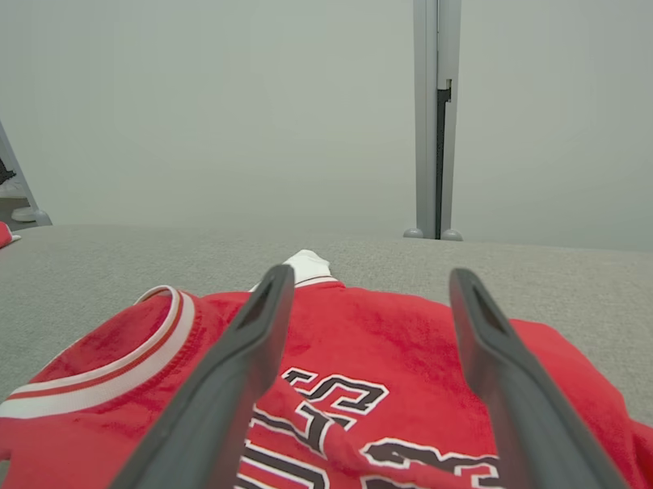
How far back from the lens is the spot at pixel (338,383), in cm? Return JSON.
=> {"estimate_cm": 23.8}
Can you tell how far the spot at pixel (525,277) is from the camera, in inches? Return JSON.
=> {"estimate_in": 13.0}
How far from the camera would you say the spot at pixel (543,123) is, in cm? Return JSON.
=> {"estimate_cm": 57.3}
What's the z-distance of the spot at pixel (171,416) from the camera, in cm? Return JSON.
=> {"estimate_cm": 6.6}
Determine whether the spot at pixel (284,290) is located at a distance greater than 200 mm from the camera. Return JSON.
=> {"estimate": false}
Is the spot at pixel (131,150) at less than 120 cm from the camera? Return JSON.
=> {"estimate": true}
